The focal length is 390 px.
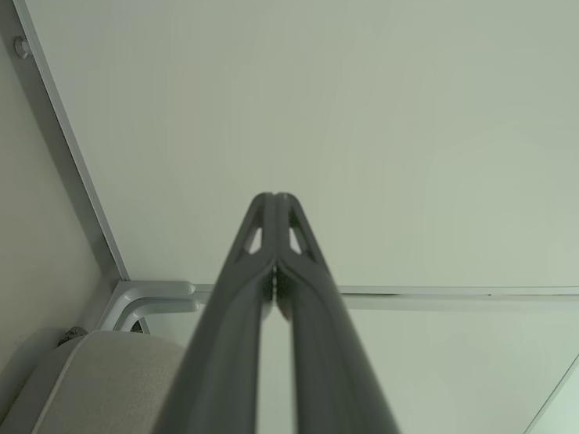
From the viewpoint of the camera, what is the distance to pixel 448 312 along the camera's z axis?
3.025 ft

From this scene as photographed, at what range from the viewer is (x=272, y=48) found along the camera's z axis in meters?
0.566

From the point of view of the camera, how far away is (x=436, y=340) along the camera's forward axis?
99.0 centimetres

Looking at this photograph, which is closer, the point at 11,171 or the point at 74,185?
the point at 11,171

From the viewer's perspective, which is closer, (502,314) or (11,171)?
(11,171)

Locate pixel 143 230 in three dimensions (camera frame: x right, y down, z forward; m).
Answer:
(-0.306, 0.029, 0.798)

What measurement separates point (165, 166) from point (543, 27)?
62.7 centimetres

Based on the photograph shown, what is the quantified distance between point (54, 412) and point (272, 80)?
58.7cm

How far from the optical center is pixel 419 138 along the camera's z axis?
0.651m

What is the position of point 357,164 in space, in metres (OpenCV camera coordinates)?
(0.118, -0.092, 0.690)

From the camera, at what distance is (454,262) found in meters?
0.825

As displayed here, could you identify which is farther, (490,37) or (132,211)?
(132,211)

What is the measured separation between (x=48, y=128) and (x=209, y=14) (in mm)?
365

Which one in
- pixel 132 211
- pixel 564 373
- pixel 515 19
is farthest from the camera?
pixel 564 373

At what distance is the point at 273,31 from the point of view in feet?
1.806

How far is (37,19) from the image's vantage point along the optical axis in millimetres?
536

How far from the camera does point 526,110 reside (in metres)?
0.606

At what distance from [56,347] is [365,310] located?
2.117ft

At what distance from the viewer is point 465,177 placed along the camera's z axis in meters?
0.695

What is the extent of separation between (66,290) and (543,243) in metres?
0.926

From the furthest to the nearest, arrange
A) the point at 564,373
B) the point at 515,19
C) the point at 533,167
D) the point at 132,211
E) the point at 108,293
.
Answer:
the point at 564,373 → the point at 108,293 → the point at 132,211 → the point at 533,167 → the point at 515,19

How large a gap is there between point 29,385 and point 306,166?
574mm

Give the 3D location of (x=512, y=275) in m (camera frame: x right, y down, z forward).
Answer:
(0.460, 0.121, 0.838)
